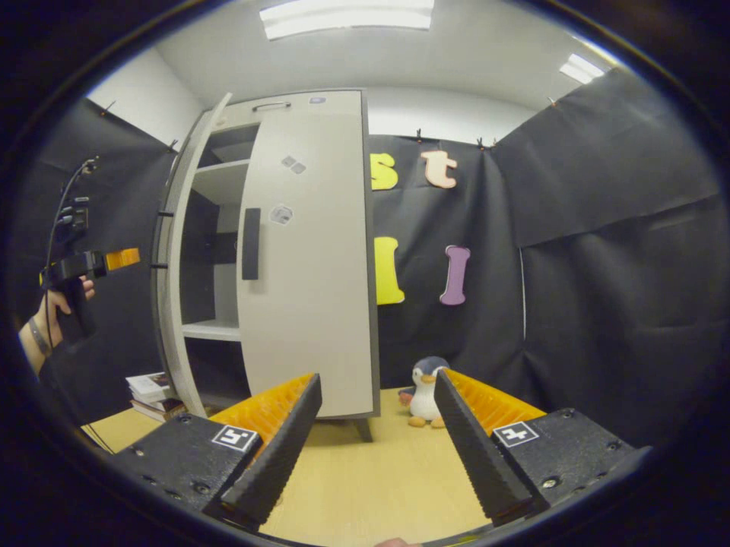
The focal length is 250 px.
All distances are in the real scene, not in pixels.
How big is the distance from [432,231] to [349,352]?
2.577 ft

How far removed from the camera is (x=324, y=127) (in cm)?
49.3

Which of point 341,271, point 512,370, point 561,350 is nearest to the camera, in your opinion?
point 341,271

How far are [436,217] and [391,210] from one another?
20.9 cm

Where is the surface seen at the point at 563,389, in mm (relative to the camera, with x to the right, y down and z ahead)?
(903, 595, 710)

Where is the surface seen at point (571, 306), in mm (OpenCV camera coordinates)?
(870, 151, 747)

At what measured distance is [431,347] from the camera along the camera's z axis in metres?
1.048

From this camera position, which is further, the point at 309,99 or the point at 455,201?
the point at 455,201

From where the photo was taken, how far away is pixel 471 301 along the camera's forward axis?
1069 millimetres

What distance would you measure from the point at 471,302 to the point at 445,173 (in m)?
0.734

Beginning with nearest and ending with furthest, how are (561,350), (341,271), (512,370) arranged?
(341,271), (561,350), (512,370)

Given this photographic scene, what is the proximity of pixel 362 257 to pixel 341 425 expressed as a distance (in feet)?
1.741

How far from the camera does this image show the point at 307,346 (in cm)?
44.5

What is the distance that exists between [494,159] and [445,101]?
786 millimetres

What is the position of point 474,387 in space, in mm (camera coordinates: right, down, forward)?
(61, 72, 113)

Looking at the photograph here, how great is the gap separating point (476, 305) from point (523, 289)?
0.277 metres

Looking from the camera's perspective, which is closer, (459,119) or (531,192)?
(531,192)

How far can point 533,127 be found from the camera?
767 millimetres

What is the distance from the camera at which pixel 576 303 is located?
2.357 feet

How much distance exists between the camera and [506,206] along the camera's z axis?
3.468 ft

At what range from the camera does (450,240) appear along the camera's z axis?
3.460ft

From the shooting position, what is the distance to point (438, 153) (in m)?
1.106
